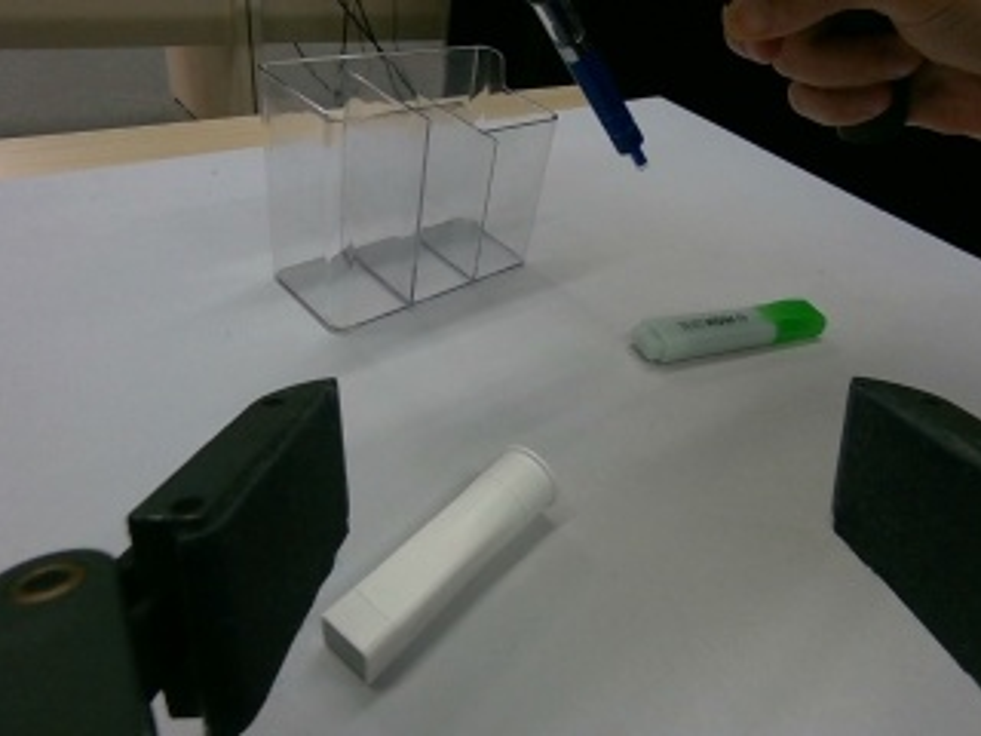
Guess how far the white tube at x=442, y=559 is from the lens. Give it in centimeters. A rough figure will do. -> 20 centimeters
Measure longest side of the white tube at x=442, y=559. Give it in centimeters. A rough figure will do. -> 9 centimeters
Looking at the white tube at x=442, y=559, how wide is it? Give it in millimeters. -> 22 millimeters
